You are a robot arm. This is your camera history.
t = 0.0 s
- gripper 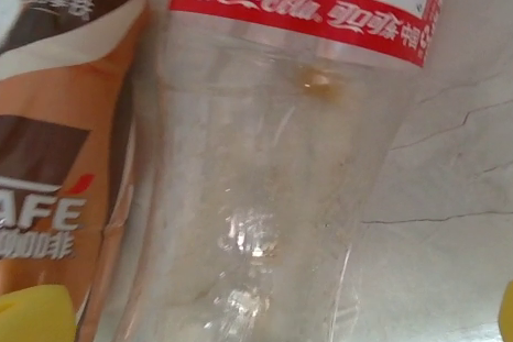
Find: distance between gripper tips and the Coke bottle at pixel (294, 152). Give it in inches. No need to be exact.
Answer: 2
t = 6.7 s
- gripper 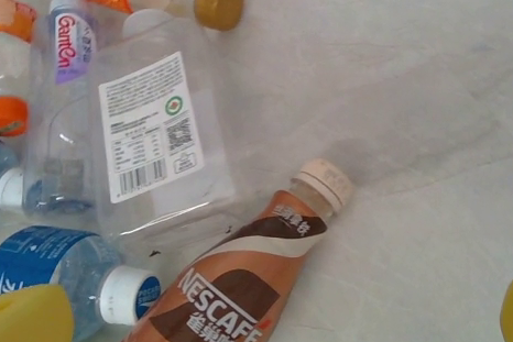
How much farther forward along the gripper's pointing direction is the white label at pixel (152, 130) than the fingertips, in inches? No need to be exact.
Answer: 7
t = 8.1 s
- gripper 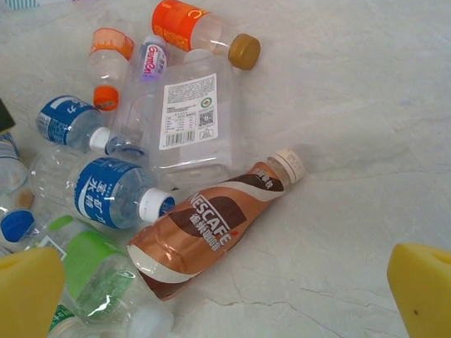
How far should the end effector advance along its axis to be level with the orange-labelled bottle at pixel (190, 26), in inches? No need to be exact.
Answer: 14
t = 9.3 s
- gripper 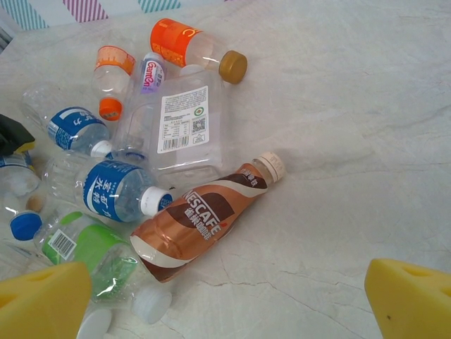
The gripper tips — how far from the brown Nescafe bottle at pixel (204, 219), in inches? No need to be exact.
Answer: 6
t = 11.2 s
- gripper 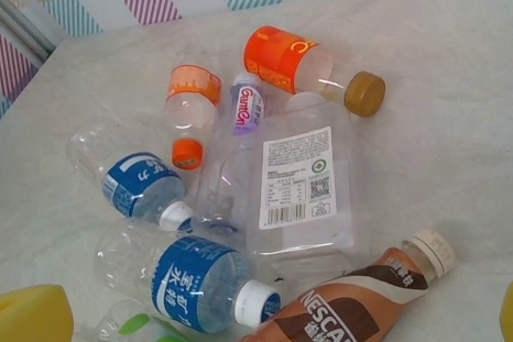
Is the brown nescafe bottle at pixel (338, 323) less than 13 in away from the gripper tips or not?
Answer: Yes.
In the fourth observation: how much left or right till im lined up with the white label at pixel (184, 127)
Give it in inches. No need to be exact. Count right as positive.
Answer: -2
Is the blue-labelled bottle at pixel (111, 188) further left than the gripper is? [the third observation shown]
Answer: Yes.
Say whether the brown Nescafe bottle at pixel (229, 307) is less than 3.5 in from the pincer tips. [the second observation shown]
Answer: No.
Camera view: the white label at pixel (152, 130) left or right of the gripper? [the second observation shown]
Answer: left
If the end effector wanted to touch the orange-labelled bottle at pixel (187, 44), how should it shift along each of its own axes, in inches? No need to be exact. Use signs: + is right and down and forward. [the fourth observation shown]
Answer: -2, -2, 14
